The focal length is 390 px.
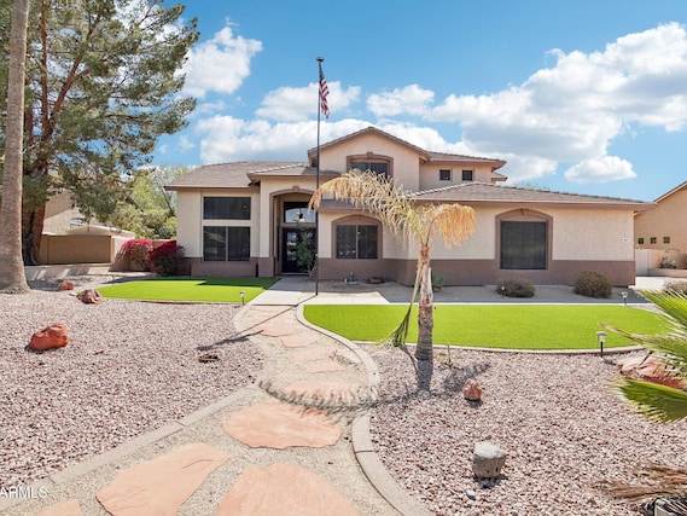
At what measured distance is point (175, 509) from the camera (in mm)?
3101

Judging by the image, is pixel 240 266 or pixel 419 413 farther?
pixel 240 266

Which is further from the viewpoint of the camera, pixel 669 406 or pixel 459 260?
pixel 459 260

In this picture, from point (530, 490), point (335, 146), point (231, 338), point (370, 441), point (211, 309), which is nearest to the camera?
point (530, 490)

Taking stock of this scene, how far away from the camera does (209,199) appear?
2289cm

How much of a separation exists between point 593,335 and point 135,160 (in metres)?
22.3

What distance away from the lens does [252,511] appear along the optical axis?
121 inches

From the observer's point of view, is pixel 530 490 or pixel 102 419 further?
pixel 102 419

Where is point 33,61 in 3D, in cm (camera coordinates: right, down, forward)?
(-1414, -898, 1808)

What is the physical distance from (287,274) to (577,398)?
63.7 feet

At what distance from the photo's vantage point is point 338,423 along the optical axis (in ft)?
15.3

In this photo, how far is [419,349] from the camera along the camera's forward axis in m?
7.00

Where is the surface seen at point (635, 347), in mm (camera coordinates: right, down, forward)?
(5857, 1790, 7848)

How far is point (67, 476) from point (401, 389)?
3.88m

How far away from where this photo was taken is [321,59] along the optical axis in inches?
611

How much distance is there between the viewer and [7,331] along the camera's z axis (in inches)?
288

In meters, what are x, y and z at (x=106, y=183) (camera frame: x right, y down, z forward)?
(-12.40, -3.93, 20.76)

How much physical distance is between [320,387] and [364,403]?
0.83 metres

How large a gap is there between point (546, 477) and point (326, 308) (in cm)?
904

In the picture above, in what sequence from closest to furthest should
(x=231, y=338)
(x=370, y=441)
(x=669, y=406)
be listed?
(x=669, y=406) < (x=370, y=441) < (x=231, y=338)

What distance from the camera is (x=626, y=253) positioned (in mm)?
17772

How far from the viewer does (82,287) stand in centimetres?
1700

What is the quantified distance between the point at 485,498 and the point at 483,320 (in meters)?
7.78
